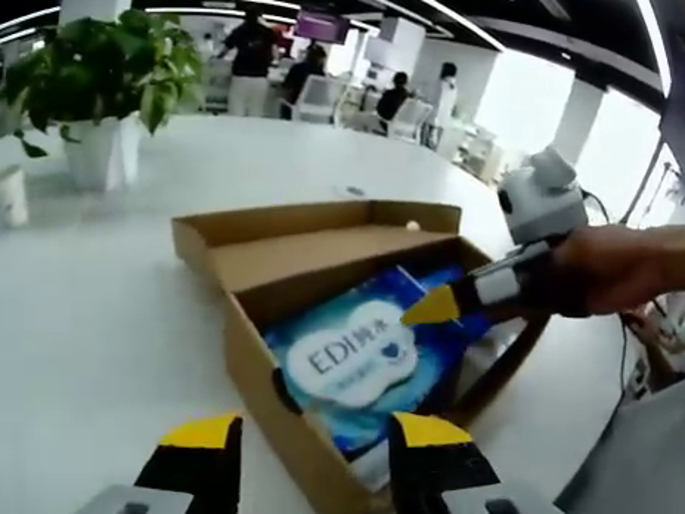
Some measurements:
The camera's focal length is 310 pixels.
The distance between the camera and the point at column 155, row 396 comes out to 19.3 cm.
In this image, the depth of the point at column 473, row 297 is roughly 21.9 cm.
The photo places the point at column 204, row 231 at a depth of 31.3 cm.
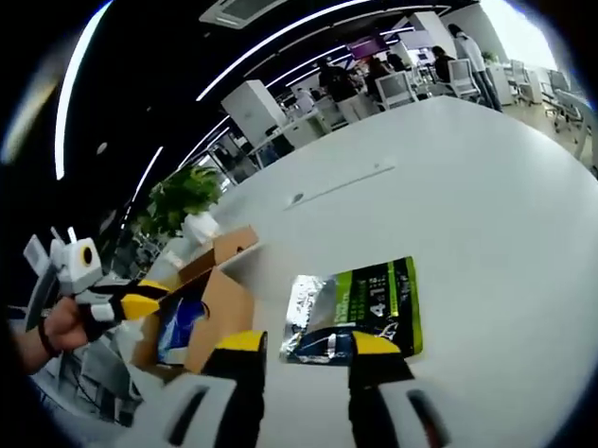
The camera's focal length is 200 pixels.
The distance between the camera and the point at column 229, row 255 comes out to 29.4 cm.
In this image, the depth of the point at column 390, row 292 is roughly 18.3 cm.
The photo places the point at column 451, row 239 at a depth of 18.2 cm.
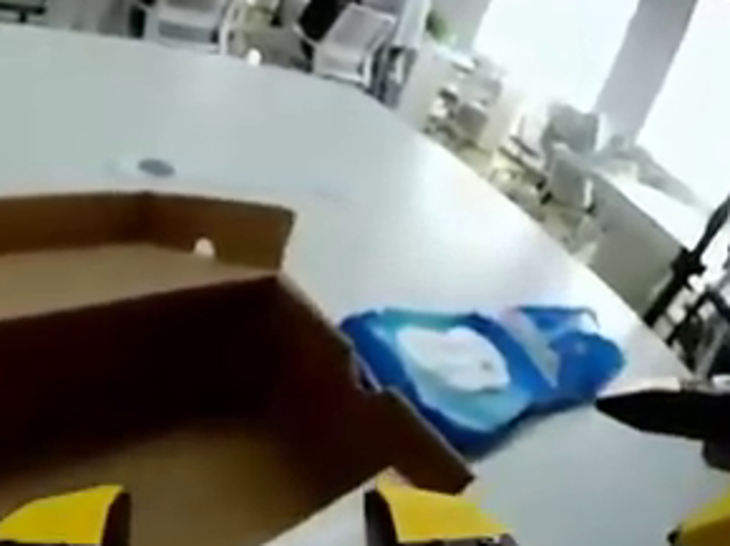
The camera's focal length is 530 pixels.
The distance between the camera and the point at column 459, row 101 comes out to 458.8 cm.
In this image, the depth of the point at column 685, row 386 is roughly 23.8 cm.
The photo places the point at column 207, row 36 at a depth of 262.2 cm.
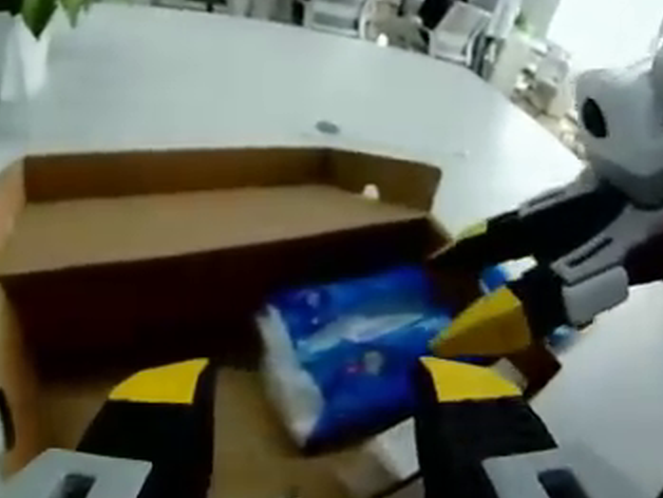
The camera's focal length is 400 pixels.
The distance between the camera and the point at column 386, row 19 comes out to 336.4 cm.
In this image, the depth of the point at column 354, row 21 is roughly 258.1 cm.
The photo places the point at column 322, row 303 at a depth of 24.4 cm.
